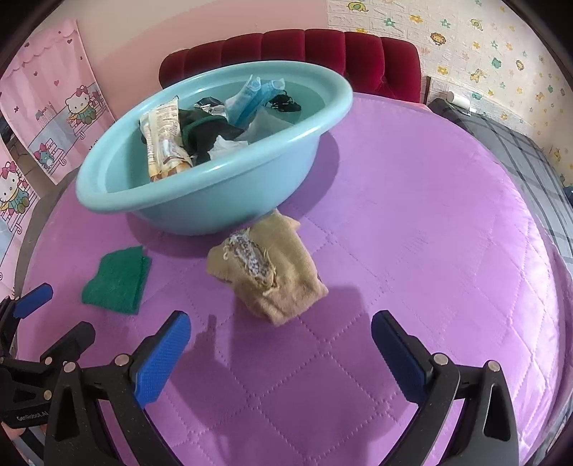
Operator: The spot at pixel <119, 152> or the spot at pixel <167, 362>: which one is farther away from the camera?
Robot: the spot at pixel <119, 152>
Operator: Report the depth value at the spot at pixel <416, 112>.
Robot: about 11.0 in
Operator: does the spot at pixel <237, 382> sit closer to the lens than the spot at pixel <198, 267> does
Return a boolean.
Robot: true
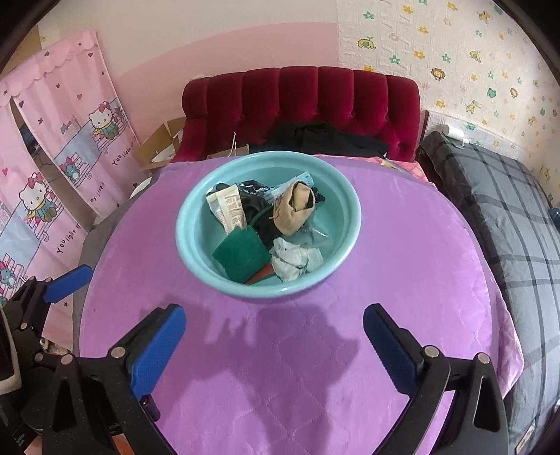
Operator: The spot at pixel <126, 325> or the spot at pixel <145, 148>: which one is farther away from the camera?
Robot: the spot at pixel <145, 148>
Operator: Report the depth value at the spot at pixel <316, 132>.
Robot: about 33.1 in
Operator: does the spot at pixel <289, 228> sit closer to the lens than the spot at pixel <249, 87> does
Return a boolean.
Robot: true
